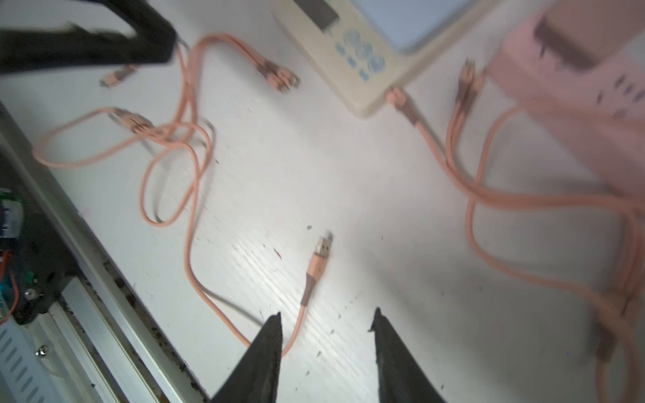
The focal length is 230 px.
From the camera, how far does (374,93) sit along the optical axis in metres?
0.170

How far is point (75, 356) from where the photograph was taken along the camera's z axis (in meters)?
0.208

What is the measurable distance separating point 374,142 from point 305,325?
147 millimetres

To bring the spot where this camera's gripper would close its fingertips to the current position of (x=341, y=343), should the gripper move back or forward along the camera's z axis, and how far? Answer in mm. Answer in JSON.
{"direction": "forward", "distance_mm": 75}

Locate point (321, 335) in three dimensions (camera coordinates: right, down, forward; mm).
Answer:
(-2, 97, 174)

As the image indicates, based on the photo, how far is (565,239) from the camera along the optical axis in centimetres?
15.4

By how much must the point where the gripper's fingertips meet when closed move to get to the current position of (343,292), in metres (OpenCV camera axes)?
(0.014, 0.016, 0.080)

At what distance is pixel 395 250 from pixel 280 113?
14.5 cm

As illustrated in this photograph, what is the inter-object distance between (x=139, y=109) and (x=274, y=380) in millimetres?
269

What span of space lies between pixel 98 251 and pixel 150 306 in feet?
0.266

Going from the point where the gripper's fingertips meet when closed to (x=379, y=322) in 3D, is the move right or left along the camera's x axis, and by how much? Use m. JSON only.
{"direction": "right", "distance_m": 0.021}

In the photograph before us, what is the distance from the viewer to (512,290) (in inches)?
6.12

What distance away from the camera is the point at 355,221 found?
0.179 meters

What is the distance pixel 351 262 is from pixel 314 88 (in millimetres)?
141

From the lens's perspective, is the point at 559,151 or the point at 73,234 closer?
the point at 559,151

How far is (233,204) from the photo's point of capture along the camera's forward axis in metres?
0.199

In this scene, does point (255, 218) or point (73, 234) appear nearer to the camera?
point (255, 218)

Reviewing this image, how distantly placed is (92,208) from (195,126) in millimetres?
135

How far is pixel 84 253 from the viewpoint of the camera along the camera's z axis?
22.2 cm

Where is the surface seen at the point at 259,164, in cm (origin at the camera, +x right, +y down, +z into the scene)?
(-5.7, -3.0, 20.0)

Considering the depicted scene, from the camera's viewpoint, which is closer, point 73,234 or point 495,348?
point 495,348

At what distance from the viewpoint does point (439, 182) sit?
0.172 m

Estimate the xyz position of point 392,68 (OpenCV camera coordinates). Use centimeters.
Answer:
(5.1, -9.2, 16.9)

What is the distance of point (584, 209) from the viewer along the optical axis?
154mm

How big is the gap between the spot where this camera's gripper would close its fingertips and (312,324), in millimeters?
91
